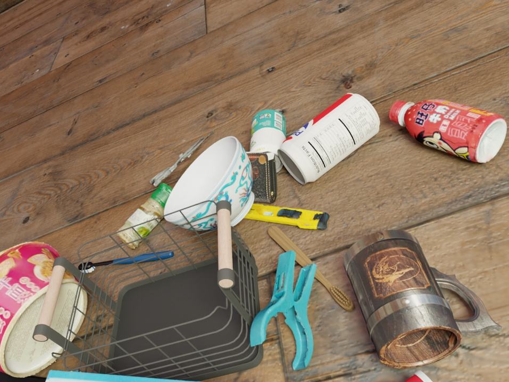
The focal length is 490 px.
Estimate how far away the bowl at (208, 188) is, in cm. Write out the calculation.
Edge pixels: (214, 142), (214, 228)
Actual size ≈ 11.8 cm
Apparent size = 228 - 142 = 86 px
Depth = focal length × actual size / apparent size = 490 × 11.8 / 86 = 67.2 cm
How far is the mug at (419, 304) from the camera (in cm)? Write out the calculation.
Edge pixels: (382, 231), (445, 357)
Actual size ≈ 13.7 cm
Apparent size = √((445 - 382)² + (357 - 231)²) = 141 px
Depth = focal length × actual size / apparent size = 490 × 13.7 / 141 = 47.6 cm
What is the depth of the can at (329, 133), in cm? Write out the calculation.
Edge pixels: (287, 170), (372, 105)
Actual size ≈ 14.9 cm
Apparent size = √((372 - 287)² + (170 - 105)²) = 107 px
Depth = focal length × actual size / apparent size = 490 × 14.9 / 107 = 68.2 cm
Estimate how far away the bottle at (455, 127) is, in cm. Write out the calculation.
Edge pixels: (389, 110), (504, 142)
Actual size ≈ 14.9 cm
Apparent size = √((504 - 389)² + (142 - 110)²) = 119 px
Depth = focal length × actual size / apparent size = 490 × 14.9 / 119 = 61.4 cm
